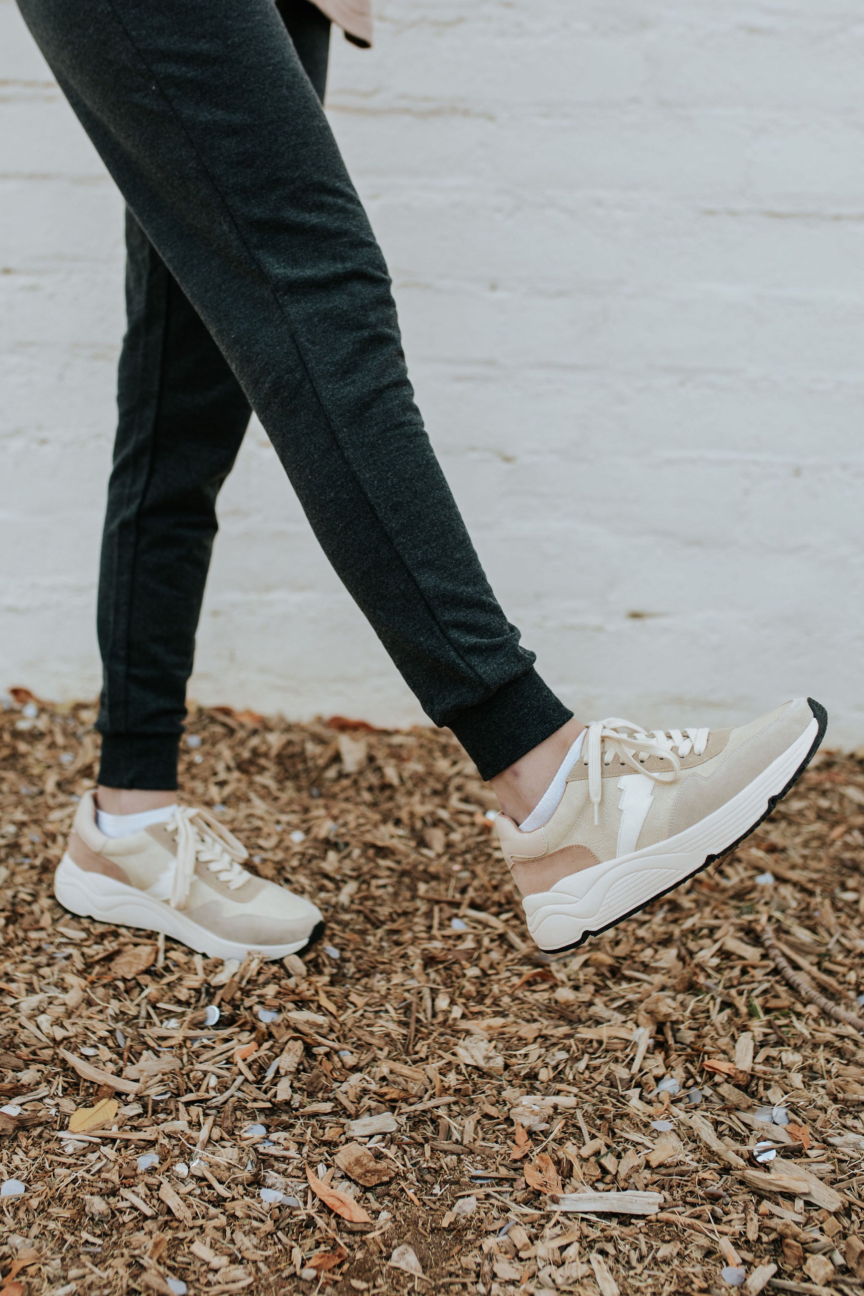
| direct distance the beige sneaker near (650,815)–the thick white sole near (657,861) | 3.5 centimeters |
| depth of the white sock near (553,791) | 100.5 centimeters |
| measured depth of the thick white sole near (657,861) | 99.8 centimeters |
